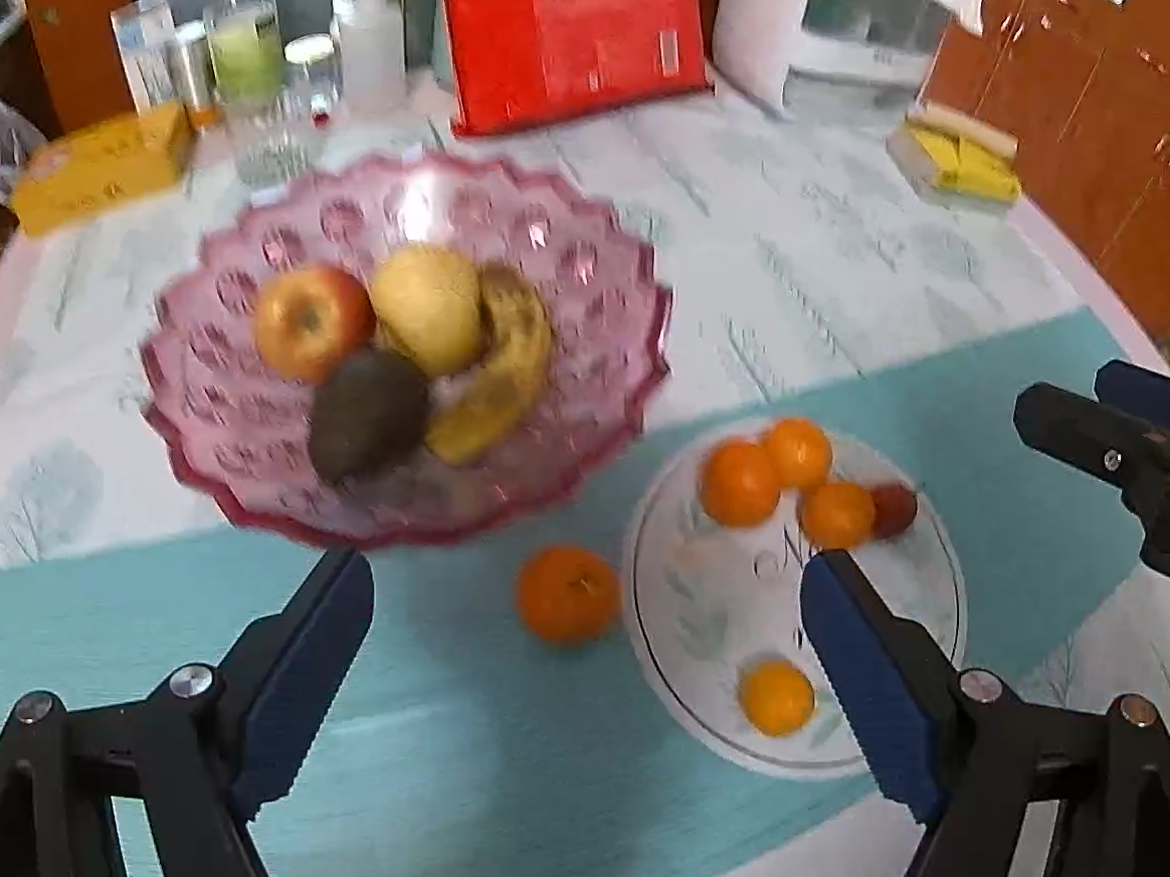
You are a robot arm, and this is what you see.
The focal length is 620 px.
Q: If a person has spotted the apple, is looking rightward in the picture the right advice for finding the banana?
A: yes
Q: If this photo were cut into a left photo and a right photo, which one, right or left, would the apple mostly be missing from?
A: right
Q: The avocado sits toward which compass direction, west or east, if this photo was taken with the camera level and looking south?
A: east
